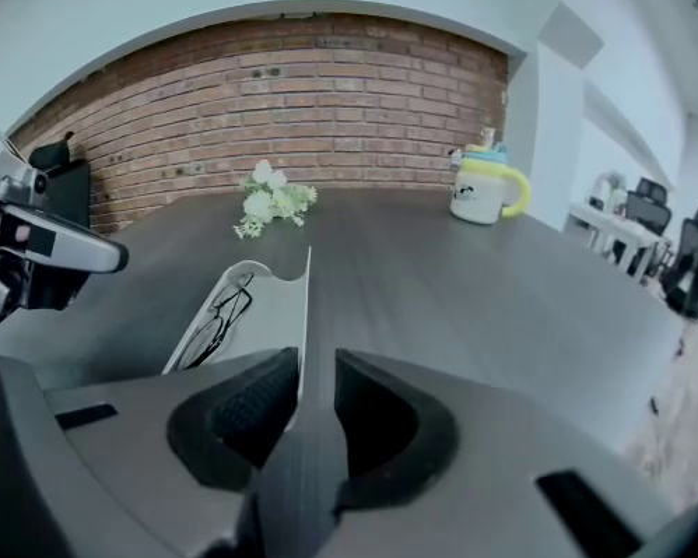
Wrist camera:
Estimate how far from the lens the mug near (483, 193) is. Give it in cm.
Around 40.9 centimeters.
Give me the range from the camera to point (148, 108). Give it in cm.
Looks like 45.7 centimeters.
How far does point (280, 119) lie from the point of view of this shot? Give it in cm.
I'd say 62.9 centimeters.
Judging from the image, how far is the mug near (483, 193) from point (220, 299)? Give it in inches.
Around 20.5 inches.
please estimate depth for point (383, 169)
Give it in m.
0.808 meters, roughly.
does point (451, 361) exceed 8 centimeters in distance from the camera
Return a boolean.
True
